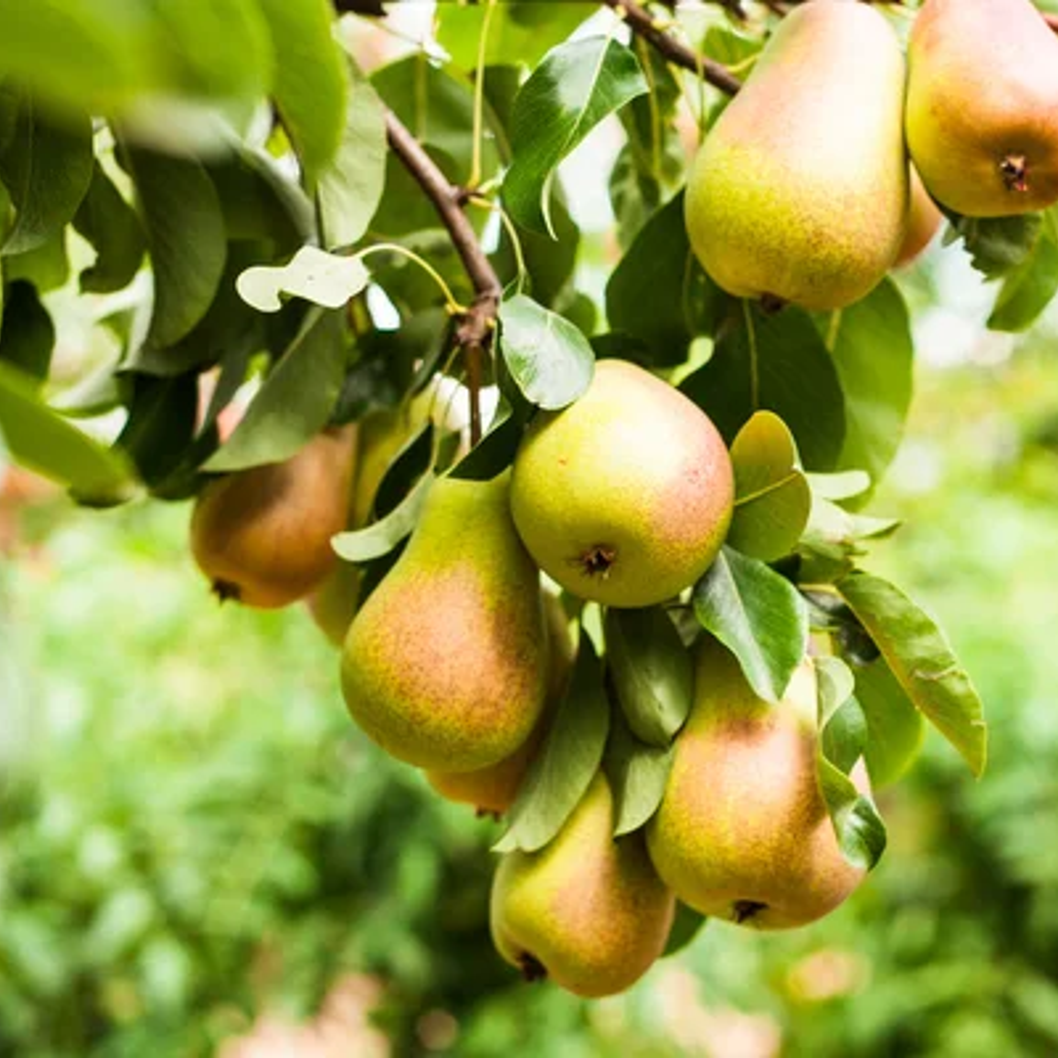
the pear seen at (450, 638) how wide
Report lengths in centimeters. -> 6.2 centimeters
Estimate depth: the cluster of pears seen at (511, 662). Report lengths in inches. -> 29.8 inches
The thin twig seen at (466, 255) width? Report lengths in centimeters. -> 0.9 centimeters
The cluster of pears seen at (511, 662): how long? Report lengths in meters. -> 0.210 meters
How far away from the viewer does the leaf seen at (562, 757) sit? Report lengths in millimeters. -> 767 millimeters
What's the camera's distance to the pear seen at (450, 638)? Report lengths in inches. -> 29.4 inches
